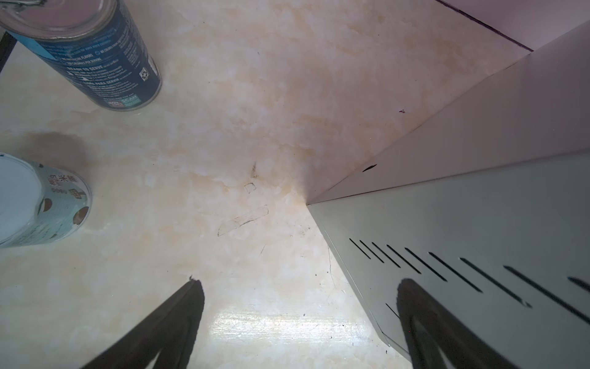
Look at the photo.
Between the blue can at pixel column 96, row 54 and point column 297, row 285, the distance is 30.5cm.
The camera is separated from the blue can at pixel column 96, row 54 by 17.5cm.
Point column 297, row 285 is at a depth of 27.4cm.
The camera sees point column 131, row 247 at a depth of 23.2cm.
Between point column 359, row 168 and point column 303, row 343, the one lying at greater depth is point column 359, row 168.
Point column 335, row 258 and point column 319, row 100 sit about 22.8cm from each other.
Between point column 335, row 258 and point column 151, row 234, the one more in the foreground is point column 151, row 234.
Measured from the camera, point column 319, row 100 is 33.5cm away.
